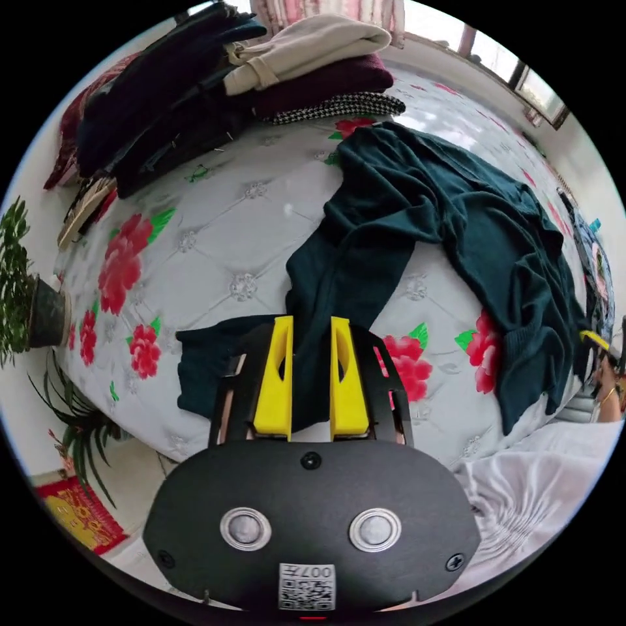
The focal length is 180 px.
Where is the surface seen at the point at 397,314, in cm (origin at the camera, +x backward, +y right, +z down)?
(-18.8, 8.7, -0.4)

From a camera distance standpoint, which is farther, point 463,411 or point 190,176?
point 190,176

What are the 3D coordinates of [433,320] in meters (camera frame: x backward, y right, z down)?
(-0.186, 0.134, 0.003)

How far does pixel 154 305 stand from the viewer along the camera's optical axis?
20.1 centimetres

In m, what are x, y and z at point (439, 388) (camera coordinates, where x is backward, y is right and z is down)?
(-0.173, 0.139, 0.080)

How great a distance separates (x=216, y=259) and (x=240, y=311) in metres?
0.08

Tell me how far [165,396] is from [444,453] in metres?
0.37

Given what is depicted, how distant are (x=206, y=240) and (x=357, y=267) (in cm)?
19.9

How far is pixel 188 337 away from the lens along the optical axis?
0.19 meters

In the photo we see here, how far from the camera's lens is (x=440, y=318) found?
18.6 cm

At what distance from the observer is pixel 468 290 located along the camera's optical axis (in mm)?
189

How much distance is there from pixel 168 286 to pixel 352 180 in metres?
0.29

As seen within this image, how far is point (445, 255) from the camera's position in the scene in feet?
0.65

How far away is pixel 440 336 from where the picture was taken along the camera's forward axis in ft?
0.60

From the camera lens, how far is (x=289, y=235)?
0.20 meters

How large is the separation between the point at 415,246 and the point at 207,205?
0.30 meters

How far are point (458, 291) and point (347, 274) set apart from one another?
0.476ft

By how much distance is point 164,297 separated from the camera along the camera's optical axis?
0.20m

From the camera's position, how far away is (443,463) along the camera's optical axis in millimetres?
155
